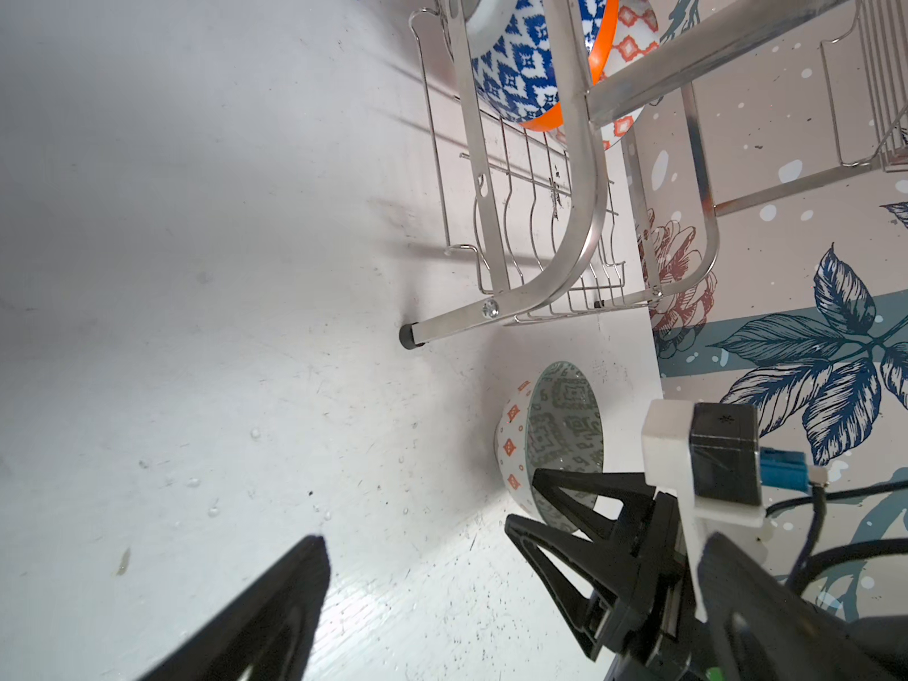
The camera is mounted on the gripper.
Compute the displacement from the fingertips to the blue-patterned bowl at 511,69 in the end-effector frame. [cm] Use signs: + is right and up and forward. (+0.3, +11.6, +20.1)
